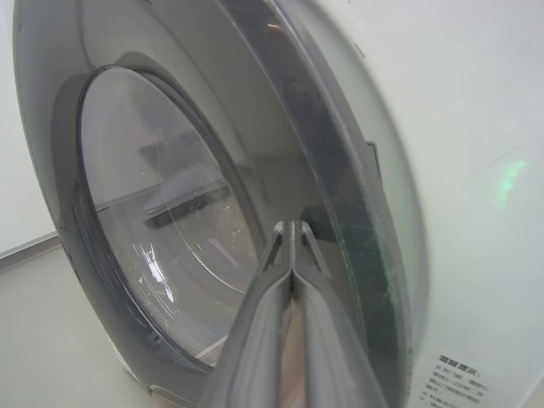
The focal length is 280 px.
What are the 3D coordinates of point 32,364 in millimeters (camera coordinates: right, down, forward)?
(-512, 343, 582)

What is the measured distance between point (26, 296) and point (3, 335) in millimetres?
126

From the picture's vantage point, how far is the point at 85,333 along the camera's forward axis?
659mm

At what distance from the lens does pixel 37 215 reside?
88.9 cm

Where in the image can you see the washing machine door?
(162, 226)

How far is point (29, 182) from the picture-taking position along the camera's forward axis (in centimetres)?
84.0

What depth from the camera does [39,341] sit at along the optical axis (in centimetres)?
63.0

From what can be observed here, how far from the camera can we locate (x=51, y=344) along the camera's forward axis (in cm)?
62.7

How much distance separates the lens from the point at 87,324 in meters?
0.68

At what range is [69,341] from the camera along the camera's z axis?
63.9 centimetres

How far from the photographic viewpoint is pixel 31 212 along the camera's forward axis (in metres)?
0.88

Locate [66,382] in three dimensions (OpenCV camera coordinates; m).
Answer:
(-0.420, 0.363, 0.557)
